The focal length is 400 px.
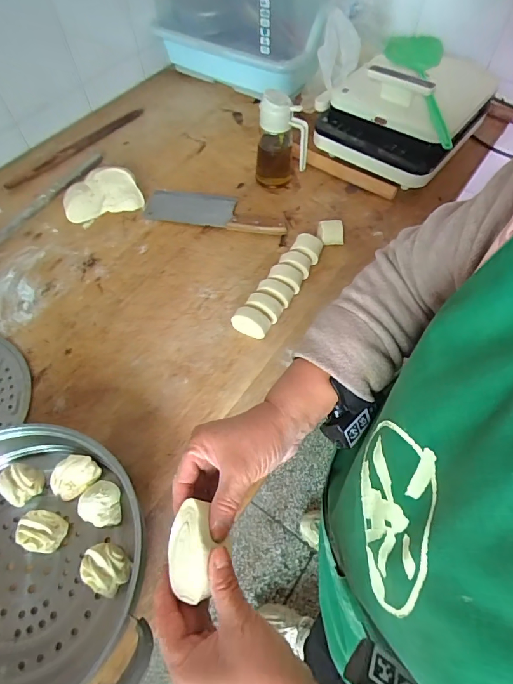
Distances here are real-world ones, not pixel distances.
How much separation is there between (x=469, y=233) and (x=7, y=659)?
641 millimetres

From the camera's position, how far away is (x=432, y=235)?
1.076 feet

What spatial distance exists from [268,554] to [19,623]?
0.858 meters

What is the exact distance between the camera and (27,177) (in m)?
0.949

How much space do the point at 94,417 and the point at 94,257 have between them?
0.347m

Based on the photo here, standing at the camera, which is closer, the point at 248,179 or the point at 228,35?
the point at 248,179

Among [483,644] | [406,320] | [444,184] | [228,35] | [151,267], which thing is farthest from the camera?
[228,35]

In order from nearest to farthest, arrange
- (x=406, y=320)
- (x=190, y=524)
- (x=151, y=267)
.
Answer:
1. (x=190, y=524)
2. (x=406, y=320)
3. (x=151, y=267)

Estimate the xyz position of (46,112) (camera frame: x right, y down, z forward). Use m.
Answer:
(-0.738, -0.807, 1.390)

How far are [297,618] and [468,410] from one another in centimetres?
113.1

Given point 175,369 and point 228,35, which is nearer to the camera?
point 175,369

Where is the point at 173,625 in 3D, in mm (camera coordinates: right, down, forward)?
(-58, 196, 273)

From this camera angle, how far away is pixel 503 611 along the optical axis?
17.1cm

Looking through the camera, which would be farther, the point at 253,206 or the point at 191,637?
the point at 253,206

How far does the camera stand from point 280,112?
747 mm

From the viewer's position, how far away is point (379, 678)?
26.5 cm

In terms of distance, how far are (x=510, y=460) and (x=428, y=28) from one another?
1.209 m

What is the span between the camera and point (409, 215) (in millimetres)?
828

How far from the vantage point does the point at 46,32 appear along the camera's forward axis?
114.8 centimetres

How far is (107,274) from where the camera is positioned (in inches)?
30.02

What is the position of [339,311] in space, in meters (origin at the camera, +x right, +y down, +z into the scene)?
(0.078, -0.029, 0.370)

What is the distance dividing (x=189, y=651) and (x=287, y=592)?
3.424 feet

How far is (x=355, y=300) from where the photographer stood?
1.206 ft
